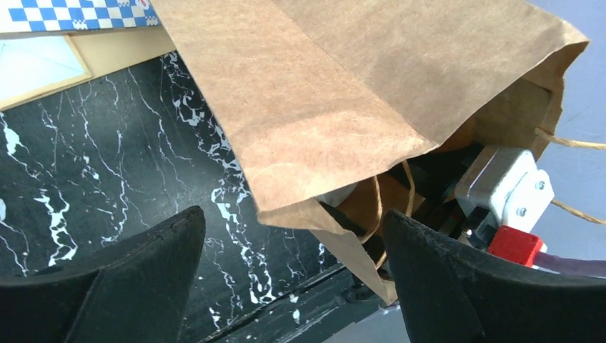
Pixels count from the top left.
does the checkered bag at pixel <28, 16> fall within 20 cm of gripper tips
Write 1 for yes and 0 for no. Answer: 0
